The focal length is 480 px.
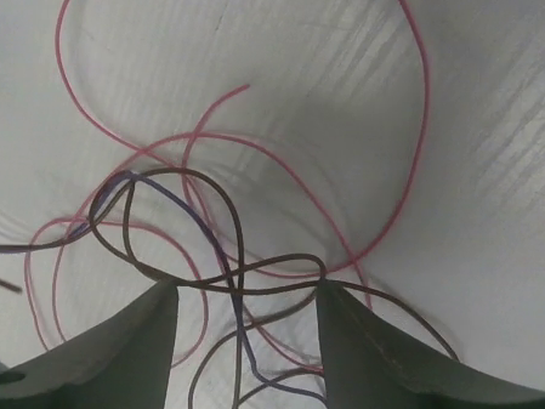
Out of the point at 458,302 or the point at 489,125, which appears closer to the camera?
the point at 489,125

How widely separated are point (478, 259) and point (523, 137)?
0.04 meters

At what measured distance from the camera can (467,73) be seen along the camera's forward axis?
139mm

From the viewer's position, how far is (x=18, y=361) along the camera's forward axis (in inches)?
9.14

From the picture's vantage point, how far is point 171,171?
173mm

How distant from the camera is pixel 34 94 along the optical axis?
0.581 feet

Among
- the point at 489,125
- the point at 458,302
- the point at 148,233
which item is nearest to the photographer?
the point at 489,125

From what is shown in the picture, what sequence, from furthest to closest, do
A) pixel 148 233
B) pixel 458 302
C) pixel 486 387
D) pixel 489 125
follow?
pixel 148 233 → pixel 458 302 → pixel 489 125 → pixel 486 387

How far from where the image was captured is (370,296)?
0.17 metres

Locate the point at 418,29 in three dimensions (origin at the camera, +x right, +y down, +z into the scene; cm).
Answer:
(4.1, -4.9, 13.9)

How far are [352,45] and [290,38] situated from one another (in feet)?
0.06

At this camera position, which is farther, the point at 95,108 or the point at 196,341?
the point at 196,341

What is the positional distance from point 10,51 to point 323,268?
138 millimetres

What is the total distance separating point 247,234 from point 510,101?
0.09 m

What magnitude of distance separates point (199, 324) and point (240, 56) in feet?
0.35

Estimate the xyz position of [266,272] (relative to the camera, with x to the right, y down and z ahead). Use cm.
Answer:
(-0.2, 2.5, 17.7)

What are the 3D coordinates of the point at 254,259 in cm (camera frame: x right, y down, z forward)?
(-0.6, 2.0, 17.7)

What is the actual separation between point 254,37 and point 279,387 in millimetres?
135

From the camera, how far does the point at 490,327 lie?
162mm

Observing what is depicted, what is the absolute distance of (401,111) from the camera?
14.7cm

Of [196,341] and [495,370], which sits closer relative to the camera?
[495,370]

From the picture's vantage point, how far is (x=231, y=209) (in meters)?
0.17

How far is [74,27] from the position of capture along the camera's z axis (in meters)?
0.16
